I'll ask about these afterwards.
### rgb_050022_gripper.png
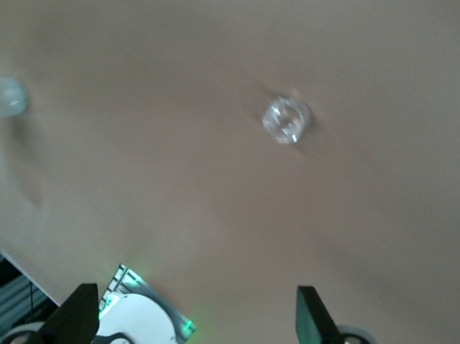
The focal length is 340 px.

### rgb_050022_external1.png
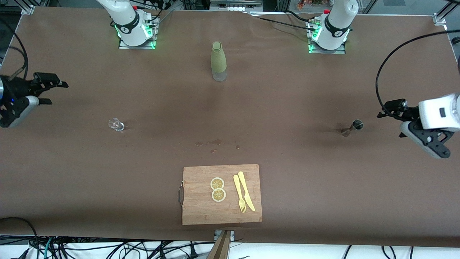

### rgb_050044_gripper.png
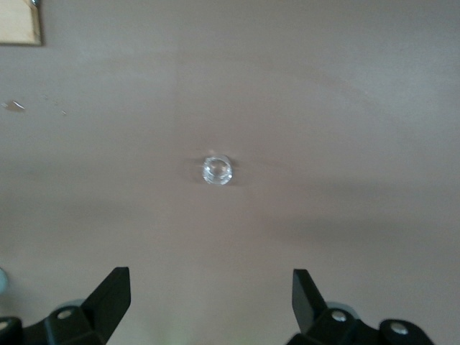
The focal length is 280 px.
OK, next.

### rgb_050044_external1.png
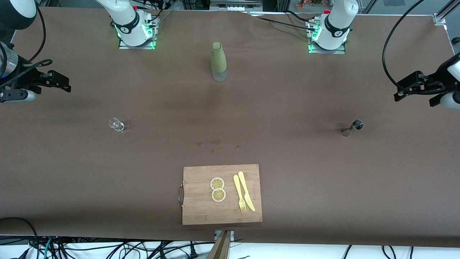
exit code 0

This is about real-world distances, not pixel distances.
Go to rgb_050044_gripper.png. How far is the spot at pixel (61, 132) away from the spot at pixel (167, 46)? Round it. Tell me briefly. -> Looks like 26 centimeters.
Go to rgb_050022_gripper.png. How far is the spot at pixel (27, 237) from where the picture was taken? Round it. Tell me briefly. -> Depth: 78 centimeters.
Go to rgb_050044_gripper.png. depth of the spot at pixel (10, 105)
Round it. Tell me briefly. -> Roughly 51 centimeters.
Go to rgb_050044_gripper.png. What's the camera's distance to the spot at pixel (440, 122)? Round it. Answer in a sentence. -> The camera is 51 centimeters from the spot at pixel (440, 122).
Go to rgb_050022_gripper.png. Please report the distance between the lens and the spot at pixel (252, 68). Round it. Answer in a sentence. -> Its depth is about 46 centimeters.
